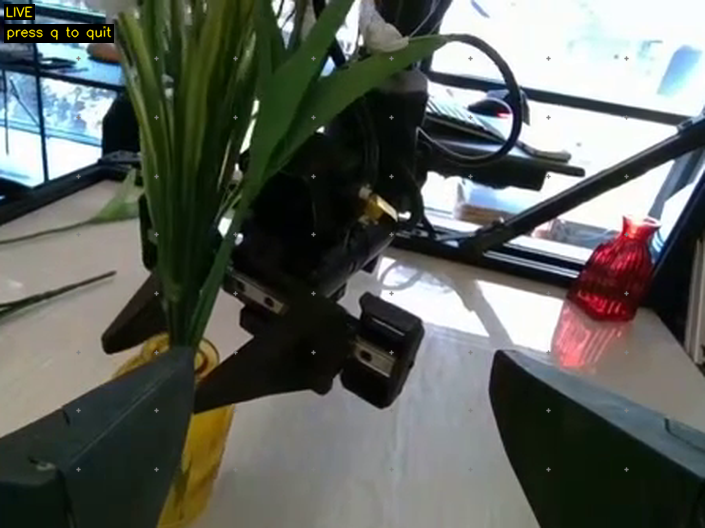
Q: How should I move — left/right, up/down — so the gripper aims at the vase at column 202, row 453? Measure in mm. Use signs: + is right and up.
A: [-52, -108]
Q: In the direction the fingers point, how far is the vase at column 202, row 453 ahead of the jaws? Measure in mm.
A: 115
